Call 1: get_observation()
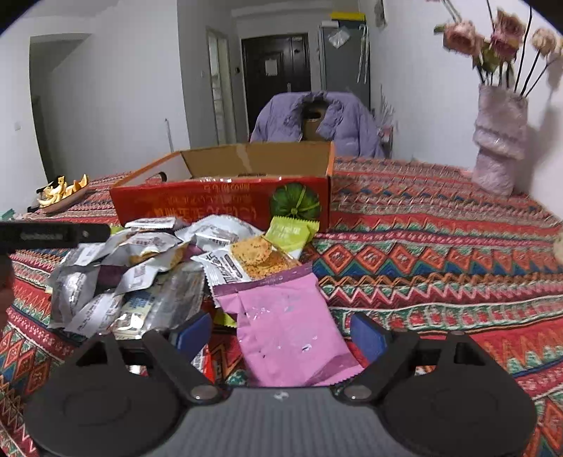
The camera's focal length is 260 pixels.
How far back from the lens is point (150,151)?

263.0 cm

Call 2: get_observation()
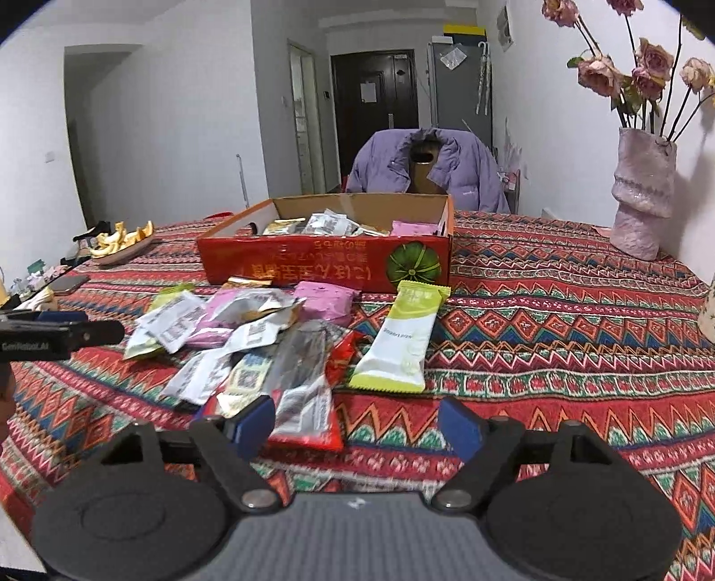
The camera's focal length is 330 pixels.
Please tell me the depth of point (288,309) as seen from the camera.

26.9 cm

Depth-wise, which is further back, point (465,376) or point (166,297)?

Point (166,297)

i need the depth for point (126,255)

58.4 cm

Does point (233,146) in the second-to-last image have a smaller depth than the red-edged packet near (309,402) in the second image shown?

No

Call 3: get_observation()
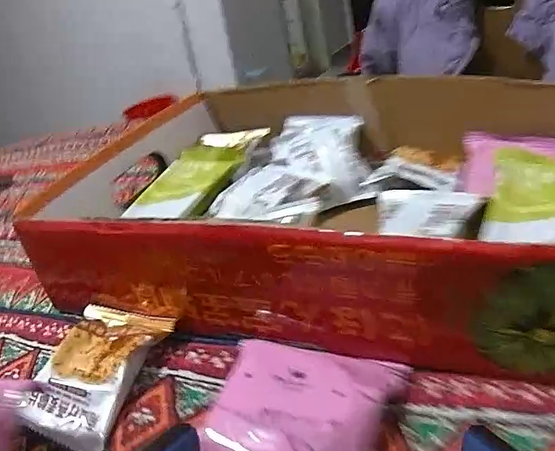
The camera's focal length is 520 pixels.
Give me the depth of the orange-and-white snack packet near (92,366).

23.4 cm

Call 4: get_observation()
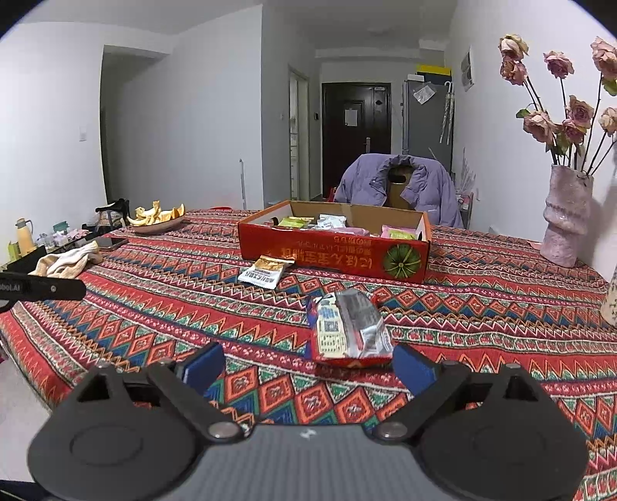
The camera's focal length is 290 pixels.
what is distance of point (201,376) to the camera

10.4 cm

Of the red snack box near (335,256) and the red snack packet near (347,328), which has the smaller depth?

The red snack packet

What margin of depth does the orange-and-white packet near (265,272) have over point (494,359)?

18.3 cm

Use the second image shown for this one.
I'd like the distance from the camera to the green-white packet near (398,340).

26.4 cm

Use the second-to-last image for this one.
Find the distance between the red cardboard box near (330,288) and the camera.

20.0 cm

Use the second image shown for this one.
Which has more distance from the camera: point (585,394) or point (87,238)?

Point (87,238)

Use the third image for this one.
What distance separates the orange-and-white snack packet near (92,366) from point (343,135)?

23.1 cm

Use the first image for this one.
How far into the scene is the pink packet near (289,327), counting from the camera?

15.9 cm

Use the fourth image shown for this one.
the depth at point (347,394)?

23.5 cm

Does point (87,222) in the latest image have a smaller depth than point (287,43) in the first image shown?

Yes

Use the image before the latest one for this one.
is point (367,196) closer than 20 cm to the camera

No

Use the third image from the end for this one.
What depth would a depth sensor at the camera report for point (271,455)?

20.0 cm

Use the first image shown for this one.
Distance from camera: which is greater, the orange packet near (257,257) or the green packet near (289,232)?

The green packet

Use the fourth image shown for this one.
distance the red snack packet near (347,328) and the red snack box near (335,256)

18.6 cm

